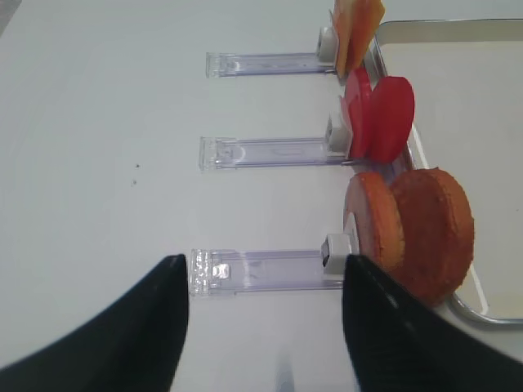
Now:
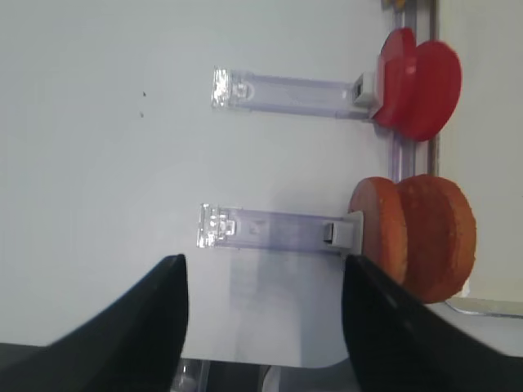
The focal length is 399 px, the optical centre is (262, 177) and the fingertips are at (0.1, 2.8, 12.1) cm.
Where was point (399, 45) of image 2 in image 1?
[355, 85]
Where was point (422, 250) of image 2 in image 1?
[421, 237]
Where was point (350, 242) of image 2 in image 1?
[348, 250]
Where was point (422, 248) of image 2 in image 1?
[420, 236]
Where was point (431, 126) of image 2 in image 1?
[397, 140]
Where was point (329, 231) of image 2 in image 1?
[326, 246]
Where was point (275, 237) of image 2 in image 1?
[272, 276]
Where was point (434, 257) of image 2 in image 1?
[433, 236]
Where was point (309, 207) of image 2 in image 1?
[304, 243]
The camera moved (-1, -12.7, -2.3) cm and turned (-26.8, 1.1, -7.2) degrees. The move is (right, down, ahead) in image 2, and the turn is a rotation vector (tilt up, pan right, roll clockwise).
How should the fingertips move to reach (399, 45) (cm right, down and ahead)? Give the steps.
In image 1: (355, 85)
Lens distortion: small
Without the rotation = (355, 85) rotated by (26.8, -1.1, 7.2) degrees = (397, -136)
Shift in y = -136 - 45 = -181 px
Pixels from centre = -136 - 177 = -313 px
Depth = (focal length * move down - pixels from centre * move ahead) / shift = (399 * (-12.7) - (-313) * (-2.3)) / (-181) = (-5067.3 - 719.9) / (-181) = -5787.2 / (-181) = 32.0 cm
Right of the camera = (x - centre x) * depth / focal length = (399 - 262) * 32.0 / 399 = 11.0 cm
Down from the camera = (y - centre y) * depth / focal length = (45 - 177) * 32.0 / 399 = -10.6 cm
From the fingertips = (right, down, depth) - fingertips = (11.0, -10.6, 32.0) - (0.1, 2.8, 12.1) = (10.9, -13.4, 19.9) cm
Would closing now pinch that exact spot? no
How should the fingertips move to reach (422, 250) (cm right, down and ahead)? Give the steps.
In image 1: (421, 237)
Lens distortion: small
Without the rotation = (421, 237) rotated by (26.8, -1.1, 7.2) degrees = (420, 66)
Shift in y = 66 - 250 = -184 px
Pixels from centre = 66 - 177 = -111 px
Depth = (focal length * move down - pixels from centre * move ahead) / shift = (399 * (-12.7) - (-111) * (-2.3)) / (-184) = (-5067.3 - 255.3) / (-184) = -5322.6 / (-184) = 28.9 cm
Right of the camera = (x - centre x) * depth / focal length = (422 - 262) * 28.9 / 399 = 11.6 cm
Down from the camera = (y - centre y) * depth / focal length = (250 - 177) * 28.9 / 399 = 5.3 cm
From the fingertips = (right, down, depth) - fingertips = (11.6, 5.3, 28.9) - (0.1, 2.8, 12.1) = (11.5, 2.5, 16.8) cm
Would closing now pinch that exact spot? no
